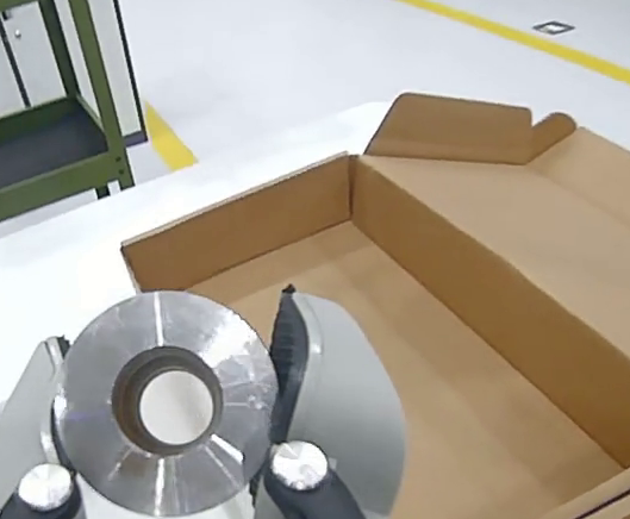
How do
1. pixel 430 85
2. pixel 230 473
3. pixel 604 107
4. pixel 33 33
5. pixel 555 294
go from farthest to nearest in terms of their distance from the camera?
1. pixel 430 85
2. pixel 604 107
3. pixel 33 33
4. pixel 555 294
5. pixel 230 473

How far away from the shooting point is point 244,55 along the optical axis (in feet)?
8.687

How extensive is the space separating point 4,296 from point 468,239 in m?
0.409

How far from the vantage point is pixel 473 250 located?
0.412 metres

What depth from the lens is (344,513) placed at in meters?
0.081

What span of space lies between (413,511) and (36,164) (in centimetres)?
98.9

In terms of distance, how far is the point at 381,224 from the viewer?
501mm

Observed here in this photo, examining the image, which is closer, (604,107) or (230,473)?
(230,473)

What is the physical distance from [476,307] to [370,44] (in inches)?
94.05

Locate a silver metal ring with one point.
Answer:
(164,405)

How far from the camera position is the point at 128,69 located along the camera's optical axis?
2015 millimetres

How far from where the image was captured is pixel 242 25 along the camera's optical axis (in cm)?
296.4

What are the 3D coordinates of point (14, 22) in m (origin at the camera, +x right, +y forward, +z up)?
(-0.974, 1.785, 0.784)

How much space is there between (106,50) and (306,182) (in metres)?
1.728

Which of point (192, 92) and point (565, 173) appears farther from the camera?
point (192, 92)

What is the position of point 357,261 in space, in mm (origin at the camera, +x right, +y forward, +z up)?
(31, 499, -2)

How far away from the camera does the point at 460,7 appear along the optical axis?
288.6 cm

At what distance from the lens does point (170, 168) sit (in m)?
1.912
